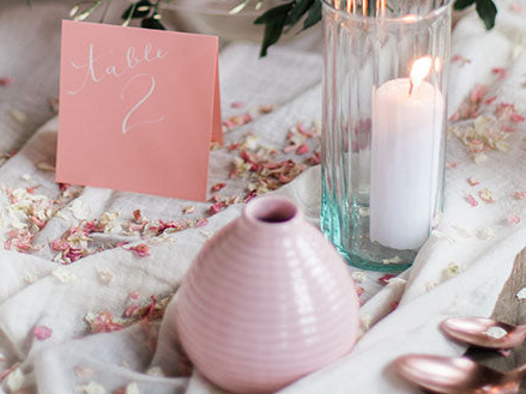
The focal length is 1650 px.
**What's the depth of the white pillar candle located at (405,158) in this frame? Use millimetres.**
902 millimetres

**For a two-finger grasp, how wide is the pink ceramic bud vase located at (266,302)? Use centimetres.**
9 centimetres

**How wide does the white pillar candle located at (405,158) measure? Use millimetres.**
38 millimetres

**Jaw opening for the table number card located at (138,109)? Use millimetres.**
108 millimetres

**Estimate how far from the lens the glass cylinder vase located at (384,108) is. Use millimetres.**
896 millimetres

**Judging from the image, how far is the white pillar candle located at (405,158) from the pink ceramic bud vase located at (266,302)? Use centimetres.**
15 centimetres

